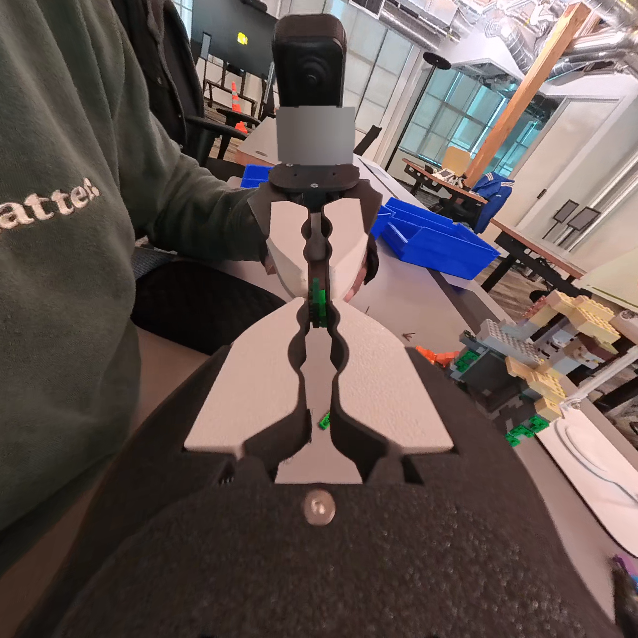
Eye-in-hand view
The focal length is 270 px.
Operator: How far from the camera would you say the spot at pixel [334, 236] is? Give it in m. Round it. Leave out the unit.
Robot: 0.17
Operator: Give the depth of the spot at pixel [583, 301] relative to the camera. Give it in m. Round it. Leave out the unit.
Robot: 0.29
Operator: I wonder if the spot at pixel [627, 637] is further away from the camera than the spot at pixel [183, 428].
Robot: yep
